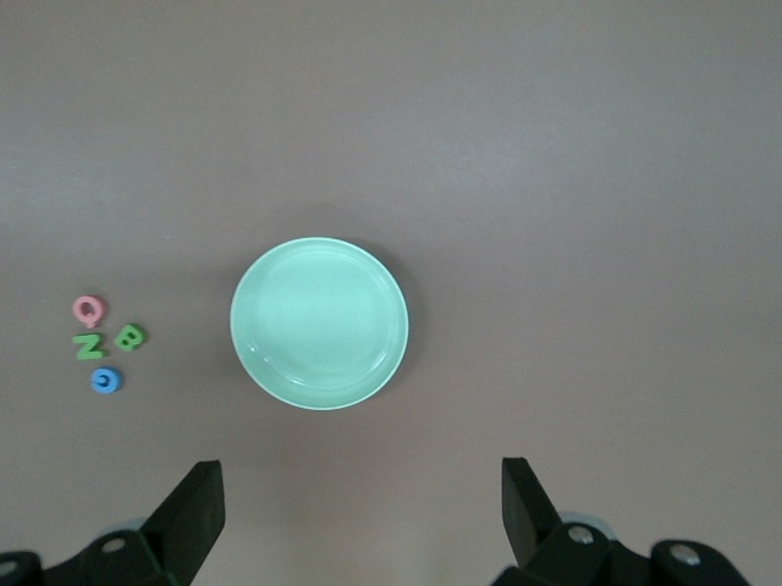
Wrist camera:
How far forward, along the gripper's axis, is the green plate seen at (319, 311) from the tips of the jaws in inches?
15.1 in.
Is the robot's tool lined up with the green plate, allowing 1 in of error? (Y/N)
N
